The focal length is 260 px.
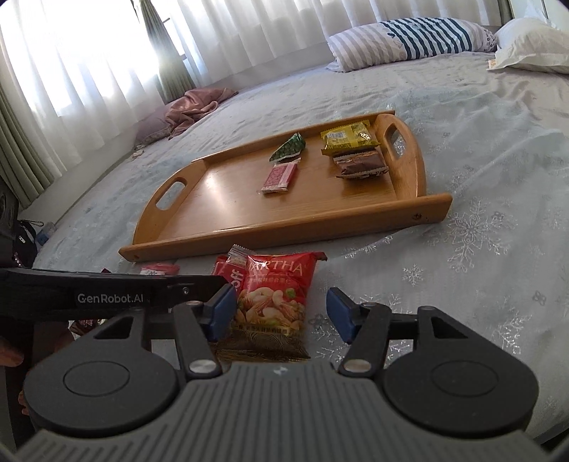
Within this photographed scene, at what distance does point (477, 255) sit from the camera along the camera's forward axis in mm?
151

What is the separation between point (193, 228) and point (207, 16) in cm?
176.8

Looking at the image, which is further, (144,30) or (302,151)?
(144,30)

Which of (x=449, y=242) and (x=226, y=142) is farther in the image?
(x=226, y=142)

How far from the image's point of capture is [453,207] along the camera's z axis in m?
0.197

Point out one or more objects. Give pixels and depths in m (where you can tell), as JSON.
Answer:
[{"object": "pink cloth", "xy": [195, 106]}, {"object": "red Martha nut bag", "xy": [274, 305], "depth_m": 0.136}]

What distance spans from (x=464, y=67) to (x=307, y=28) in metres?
1.080

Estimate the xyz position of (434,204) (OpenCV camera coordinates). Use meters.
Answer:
(0.120, -0.017, 0.183)

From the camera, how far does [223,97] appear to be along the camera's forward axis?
1.505 meters

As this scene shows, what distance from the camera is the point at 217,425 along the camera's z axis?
38mm

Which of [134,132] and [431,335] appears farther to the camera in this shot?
[134,132]

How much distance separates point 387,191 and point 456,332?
0.195 m

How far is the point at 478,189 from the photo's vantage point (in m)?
0.198

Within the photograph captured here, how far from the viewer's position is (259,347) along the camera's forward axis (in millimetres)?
132

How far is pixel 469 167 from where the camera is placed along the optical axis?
0.225 meters

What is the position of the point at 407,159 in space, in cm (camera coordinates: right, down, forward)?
(12.3, -6.7, 23.6)

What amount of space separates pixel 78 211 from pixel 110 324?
98.7cm

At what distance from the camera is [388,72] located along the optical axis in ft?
2.510
